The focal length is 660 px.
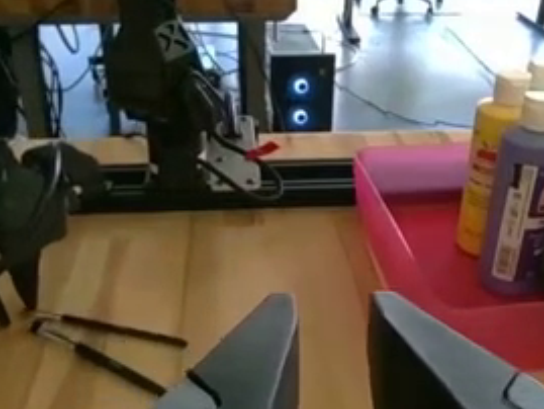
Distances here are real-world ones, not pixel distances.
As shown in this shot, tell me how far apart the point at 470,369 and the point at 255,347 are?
0.03 m

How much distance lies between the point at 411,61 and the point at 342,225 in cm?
329.9

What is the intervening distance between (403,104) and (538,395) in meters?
3.19

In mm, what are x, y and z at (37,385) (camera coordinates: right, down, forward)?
(-161, 124, 451)

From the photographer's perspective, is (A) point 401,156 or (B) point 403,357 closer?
(B) point 403,357

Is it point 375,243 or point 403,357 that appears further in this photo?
point 375,243

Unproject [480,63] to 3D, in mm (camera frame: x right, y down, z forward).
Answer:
(1179, -794, 3706)

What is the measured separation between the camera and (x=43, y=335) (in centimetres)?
49.5

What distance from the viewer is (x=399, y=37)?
4173 mm

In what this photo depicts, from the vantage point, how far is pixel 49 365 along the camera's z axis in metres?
0.47

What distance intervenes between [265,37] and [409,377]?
1.67m

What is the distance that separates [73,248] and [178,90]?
17.3 cm

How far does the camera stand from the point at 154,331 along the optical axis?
1.647ft

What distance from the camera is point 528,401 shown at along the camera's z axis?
0.07m

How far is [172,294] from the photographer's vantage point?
544mm

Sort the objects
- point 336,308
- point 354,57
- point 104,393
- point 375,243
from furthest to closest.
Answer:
point 354,57
point 375,243
point 336,308
point 104,393

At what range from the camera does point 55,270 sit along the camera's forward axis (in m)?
0.57

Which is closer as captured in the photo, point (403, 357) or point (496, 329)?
point (403, 357)

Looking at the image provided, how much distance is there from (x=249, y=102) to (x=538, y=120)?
132.7 centimetres

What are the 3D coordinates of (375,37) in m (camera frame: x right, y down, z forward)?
(0.655, -1.057, 4.174)

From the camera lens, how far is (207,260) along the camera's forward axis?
1.923 feet

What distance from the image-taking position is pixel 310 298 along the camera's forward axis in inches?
21.16

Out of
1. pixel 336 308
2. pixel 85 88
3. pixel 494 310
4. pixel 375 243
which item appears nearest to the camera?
pixel 494 310
